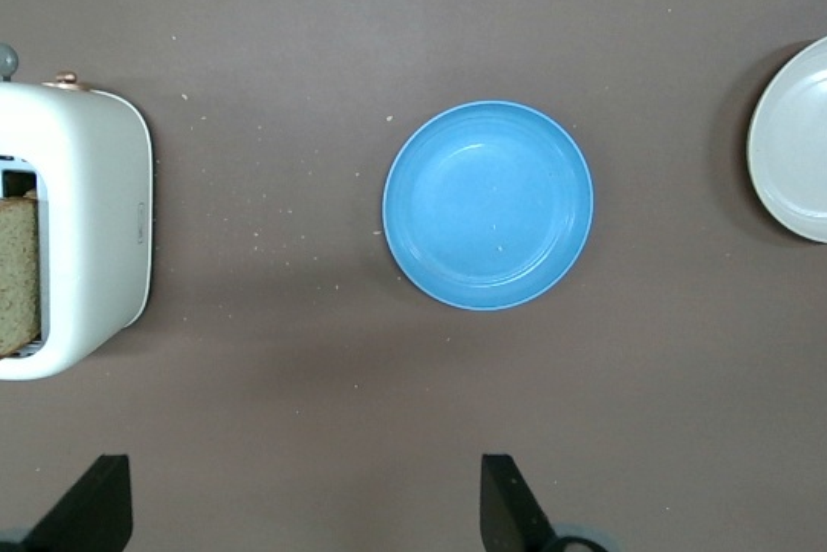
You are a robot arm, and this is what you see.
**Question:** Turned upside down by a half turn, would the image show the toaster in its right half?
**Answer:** Yes

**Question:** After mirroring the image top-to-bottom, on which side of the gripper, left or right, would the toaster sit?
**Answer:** Left

